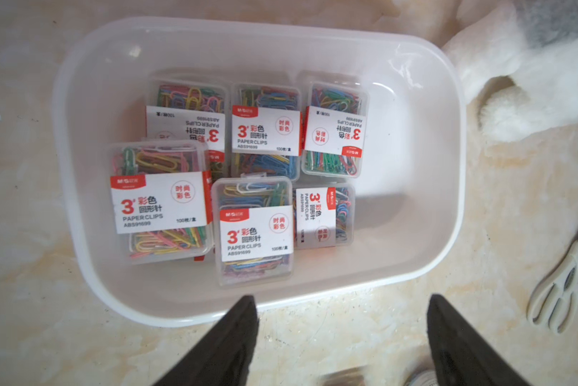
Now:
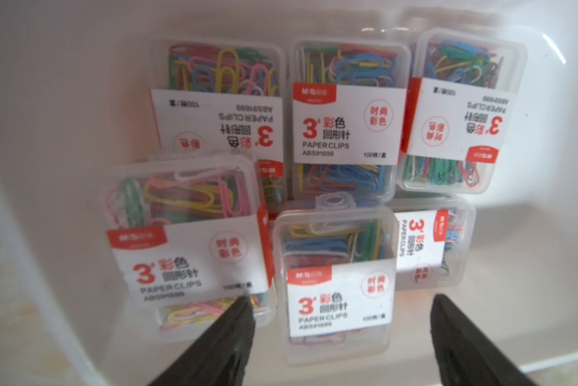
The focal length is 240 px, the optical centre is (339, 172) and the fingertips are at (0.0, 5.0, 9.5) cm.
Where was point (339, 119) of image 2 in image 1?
[260, 126]
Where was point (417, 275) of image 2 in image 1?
[319, 235]
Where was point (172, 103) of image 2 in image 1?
[158, 113]
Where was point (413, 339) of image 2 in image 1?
[312, 272]
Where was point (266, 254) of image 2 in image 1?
[207, 200]
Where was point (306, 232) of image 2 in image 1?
[235, 193]
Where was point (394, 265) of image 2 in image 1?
[292, 212]
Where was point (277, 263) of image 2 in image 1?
[214, 209]
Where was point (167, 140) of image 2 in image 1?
[152, 135]
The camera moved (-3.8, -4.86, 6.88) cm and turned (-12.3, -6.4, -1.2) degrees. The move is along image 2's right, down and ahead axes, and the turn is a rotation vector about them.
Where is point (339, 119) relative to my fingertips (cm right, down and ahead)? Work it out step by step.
In image 1: (260, 126)
Lens distortion: small
Without the rotation = (260, 126) rotated by (12.3, 6.4, 1.2) degrees = (286, 70)
Parallax in x = 286 - 339 = -53 px
Pixels from centre = 286 - 339 = -53 px
Depth = (focal length · move right - pixels from centre · move ahead) / parallax = (240 · (-3.8) - (-53) · 6.88) / (-53) = (-912 - (-364.64)) / (-53) = -547.36 / (-53) = 10.3 cm
Right of the camera ≈ 0.0 cm
Down from the camera ≈ -2.1 cm
From the fingertips = (right, down, depth) - fingertips = (0.0, -2.1, 10.3) - (0.0, 5.0, 9.5) = (0.0, -7.1, 0.8) cm
Between the fingers? no
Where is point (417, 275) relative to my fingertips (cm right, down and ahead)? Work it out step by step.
In image 1: (319, 235)
Lens distortion: small
Without the rotation = (319, 235) rotated by (12.3, 6.4, 1.2) degrees = (345, 182)
Parallax in y = 182 - 275 = -93 px
Pixels from centre = 182 - 172 = 10 px
Depth = (focal length · move down - pixels from centre · move ahead) / parallax = (240 · (-4.86) - 10 · 6.88) / (-93) = (-1166.4 - 68.8) / (-93) = -1235.2 / (-93) = 13.3 cm
Right of the camera ≈ 4.3 cm
Down from the camera ≈ 5.4 cm
From the fingertips = (right, down, depth) - fingertips = (4.3, 5.4, 13.3) - (0.0, 5.0, 9.5) = (4.3, 0.4, 3.8) cm
Between the fingers? no
